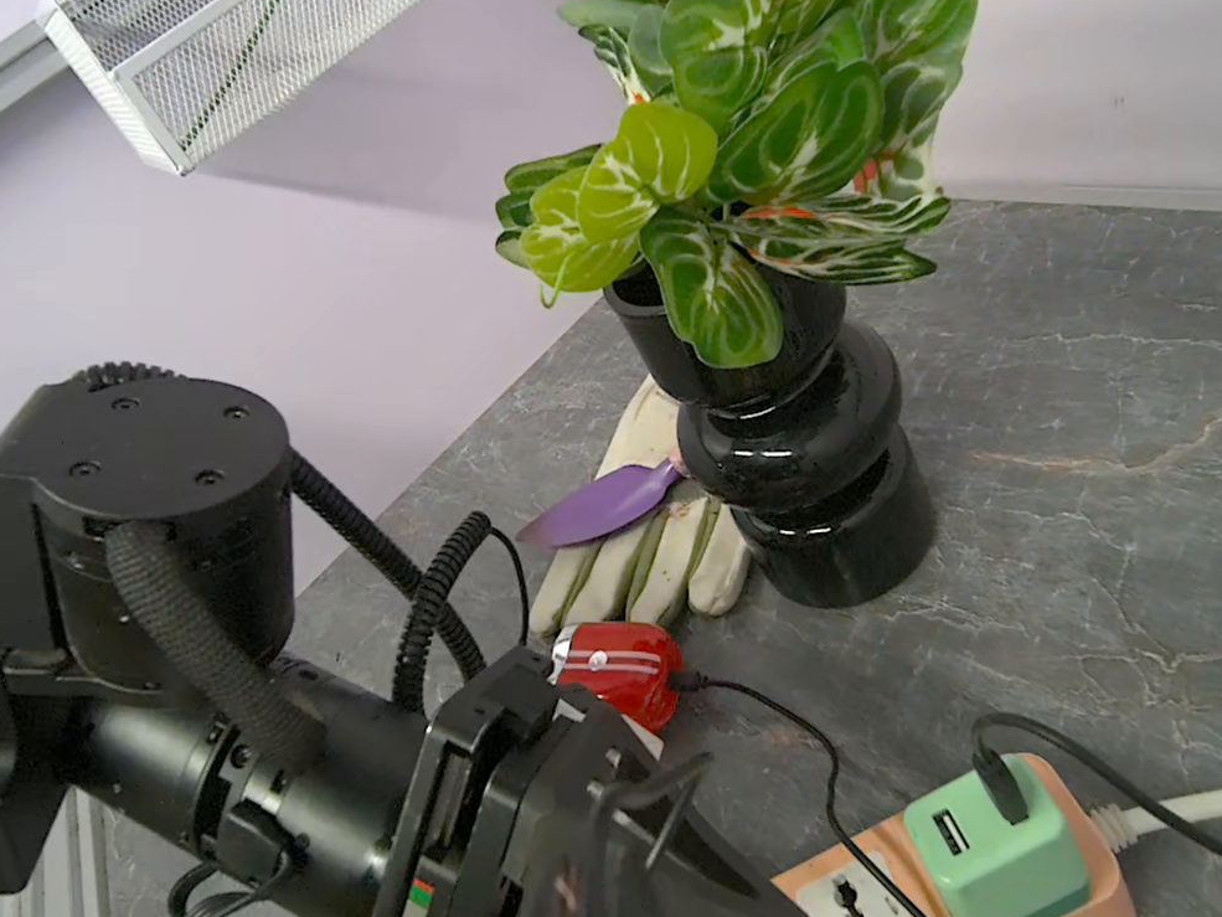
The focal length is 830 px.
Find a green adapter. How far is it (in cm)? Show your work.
Location: (989, 829)
Edge pixels: (934, 883), (1063, 815)
Apparent size = √((1063 - 934)² + (883 - 815)²) = 146 px
Physical size ≈ 3.9 cm
Distance = focal length · physical size / apparent size = 830 · 3.9 / 146 = 22.2 cm
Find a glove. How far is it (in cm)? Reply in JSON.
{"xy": [666, 565], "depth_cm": 47.1}
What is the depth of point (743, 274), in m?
0.243
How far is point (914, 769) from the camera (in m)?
0.333
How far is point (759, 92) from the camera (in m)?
0.229
